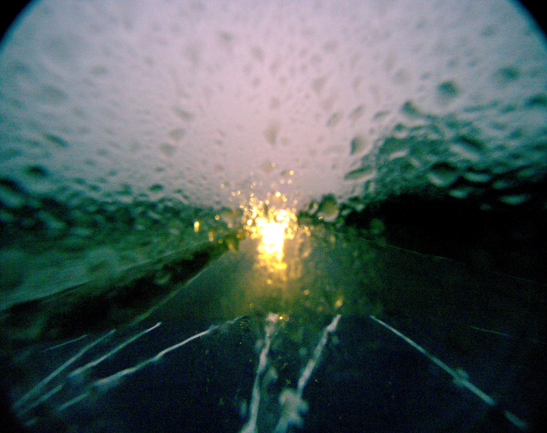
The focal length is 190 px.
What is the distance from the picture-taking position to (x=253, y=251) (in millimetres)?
9250

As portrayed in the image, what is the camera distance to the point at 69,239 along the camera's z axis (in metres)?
53.8

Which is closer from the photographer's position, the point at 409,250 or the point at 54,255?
the point at 409,250

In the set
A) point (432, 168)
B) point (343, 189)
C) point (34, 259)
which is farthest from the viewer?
point (34, 259)

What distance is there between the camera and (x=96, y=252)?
26786 mm

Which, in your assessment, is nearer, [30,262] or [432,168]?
[432,168]

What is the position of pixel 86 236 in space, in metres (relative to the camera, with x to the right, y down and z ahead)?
(-62.51, 5.82, 63.84)

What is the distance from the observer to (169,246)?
3105cm

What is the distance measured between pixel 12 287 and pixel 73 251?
1817cm

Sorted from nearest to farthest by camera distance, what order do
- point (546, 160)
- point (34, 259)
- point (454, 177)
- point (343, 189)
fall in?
1. point (343, 189)
2. point (546, 160)
3. point (454, 177)
4. point (34, 259)

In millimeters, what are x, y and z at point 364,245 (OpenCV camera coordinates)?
(4797, 1455, 10220)

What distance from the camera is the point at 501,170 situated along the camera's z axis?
9.61 m

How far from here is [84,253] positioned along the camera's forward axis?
85.0ft

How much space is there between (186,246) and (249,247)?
23567mm

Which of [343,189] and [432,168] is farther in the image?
[432,168]

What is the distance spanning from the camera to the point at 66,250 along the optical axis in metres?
28.8

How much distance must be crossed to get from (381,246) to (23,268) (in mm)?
30810

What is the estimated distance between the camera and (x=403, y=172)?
65.7 ft

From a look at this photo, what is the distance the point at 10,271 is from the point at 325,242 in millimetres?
27826

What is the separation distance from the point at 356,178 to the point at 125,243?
133 feet

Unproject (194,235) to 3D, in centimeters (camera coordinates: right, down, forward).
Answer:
(-2119, 441, 5086)

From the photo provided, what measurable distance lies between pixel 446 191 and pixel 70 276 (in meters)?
28.5

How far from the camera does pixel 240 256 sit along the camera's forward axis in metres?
8.32
